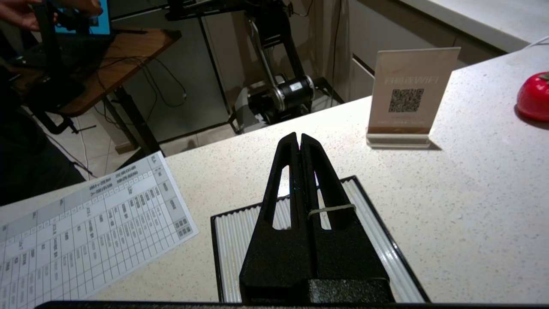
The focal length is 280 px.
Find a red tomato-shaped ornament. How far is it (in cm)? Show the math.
Position in the image: (532, 99)
Opposite edges: (532, 75), (532, 118)
Apparent size = 118 − 75 = 43 px
Physical size ≈ 7.0 cm
Distance from the camera = focal length × physical size / apparent size = 280 × 7.0 / 43 = 45.6 cm
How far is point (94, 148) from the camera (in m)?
1.863
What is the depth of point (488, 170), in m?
0.413
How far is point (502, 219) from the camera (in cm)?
36.1
